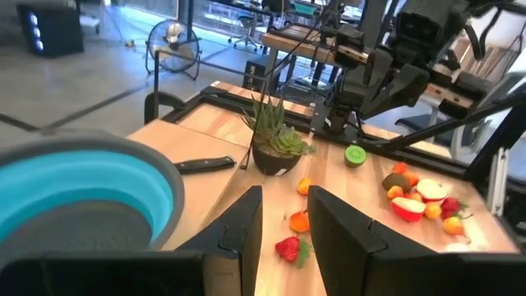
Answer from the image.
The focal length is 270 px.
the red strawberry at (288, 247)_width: 32 mm
